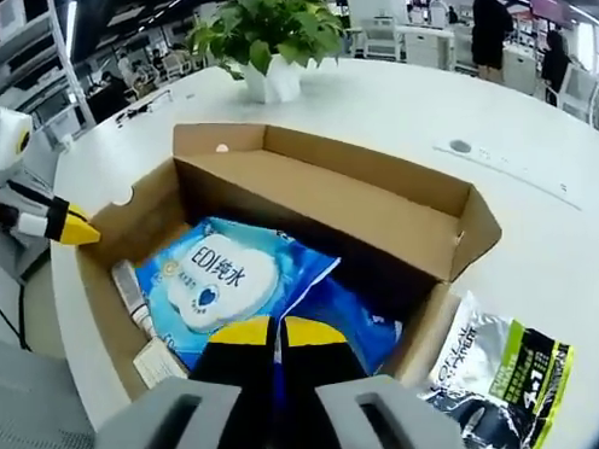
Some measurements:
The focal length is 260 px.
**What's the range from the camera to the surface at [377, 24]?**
Roughly 225.8cm

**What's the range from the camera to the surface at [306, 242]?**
Roughly 17.6cm

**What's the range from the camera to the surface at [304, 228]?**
Roughly 17.1cm

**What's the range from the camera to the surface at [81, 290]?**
Roughly 24.8cm

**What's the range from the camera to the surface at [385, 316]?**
Roughly 15.2cm

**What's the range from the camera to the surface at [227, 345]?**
Roughly 8.5cm

